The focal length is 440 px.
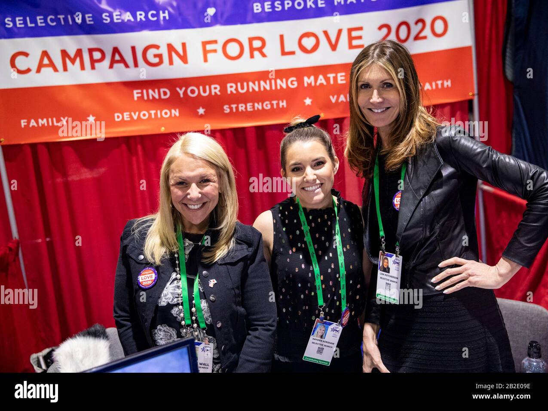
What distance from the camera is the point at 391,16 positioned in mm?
2856

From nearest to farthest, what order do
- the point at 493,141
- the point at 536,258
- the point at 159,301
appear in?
1. the point at 159,301
2. the point at 536,258
3. the point at 493,141

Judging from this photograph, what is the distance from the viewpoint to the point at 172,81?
9.79 feet

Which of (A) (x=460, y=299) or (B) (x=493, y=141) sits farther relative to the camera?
(B) (x=493, y=141)

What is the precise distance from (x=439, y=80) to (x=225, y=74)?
146 cm

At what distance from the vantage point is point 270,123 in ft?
10.0

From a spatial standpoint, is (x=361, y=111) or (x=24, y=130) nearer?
(x=361, y=111)

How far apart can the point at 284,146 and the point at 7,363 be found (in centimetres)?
233

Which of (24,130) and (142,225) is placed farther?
(24,130)

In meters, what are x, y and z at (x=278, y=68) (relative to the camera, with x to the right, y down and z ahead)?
(0.03, -0.94, 2.97)

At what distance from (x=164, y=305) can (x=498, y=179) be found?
4.42 feet

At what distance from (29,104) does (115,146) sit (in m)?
0.63

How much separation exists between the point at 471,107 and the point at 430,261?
1.81m

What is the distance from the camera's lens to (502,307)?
8.12 ft

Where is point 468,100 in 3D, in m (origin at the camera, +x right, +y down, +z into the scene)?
(1.38, -0.74, 3.10)

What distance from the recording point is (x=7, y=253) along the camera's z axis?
9.85 feet

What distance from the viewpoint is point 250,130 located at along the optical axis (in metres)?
3.10

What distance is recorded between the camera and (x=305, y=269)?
6.30 feet

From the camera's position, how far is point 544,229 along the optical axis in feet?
5.33

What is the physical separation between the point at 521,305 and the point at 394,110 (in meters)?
1.44

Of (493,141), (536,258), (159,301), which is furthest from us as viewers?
(493,141)

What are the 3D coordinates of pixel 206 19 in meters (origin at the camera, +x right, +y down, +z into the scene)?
(-0.45, -1.24, 2.91)

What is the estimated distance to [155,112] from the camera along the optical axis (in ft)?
9.94
